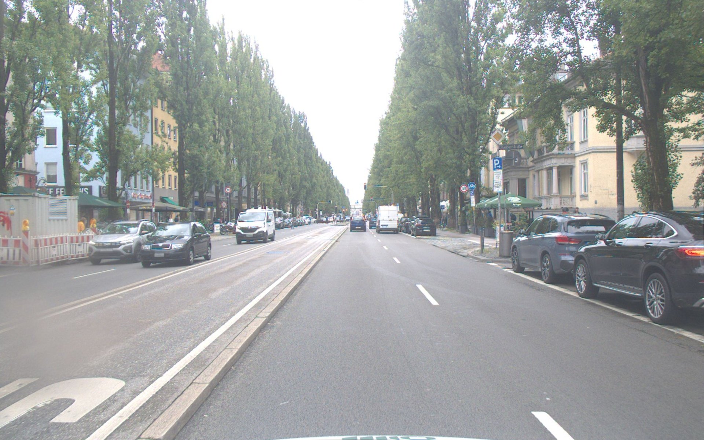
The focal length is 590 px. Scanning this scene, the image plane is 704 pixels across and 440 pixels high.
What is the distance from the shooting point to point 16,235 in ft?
68.2

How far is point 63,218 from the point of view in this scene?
22.7m

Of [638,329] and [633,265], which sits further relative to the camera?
[633,265]

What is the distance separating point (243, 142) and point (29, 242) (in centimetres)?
5658

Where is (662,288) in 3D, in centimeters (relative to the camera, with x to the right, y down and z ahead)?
(449, 101, 872)

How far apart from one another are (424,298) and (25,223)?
1512 centimetres

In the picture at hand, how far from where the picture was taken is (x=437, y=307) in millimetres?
10233

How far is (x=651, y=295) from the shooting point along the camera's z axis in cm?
899

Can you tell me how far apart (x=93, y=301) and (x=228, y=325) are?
3.82 meters

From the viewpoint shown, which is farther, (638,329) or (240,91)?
(240,91)

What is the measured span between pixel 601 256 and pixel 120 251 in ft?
56.2

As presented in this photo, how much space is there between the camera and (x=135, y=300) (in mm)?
10451

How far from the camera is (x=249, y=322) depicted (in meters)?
8.04

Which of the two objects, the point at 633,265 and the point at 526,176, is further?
the point at 526,176

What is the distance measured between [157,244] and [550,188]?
124ft

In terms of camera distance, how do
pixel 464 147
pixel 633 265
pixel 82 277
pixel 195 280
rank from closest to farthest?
pixel 633 265 → pixel 195 280 → pixel 82 277 → pixel 464 147

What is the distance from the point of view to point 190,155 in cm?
5422

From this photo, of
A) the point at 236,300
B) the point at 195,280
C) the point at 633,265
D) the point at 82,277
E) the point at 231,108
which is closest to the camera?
the point at 633,265

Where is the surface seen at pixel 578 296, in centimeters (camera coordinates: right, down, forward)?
(423, 147, 1138)

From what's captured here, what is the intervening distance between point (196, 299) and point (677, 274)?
24.6 ft

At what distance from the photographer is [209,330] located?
24.4ft

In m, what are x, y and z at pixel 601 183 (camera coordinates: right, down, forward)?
(16.62, -2.17, 40.45)

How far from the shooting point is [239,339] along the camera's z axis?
6.96 meters
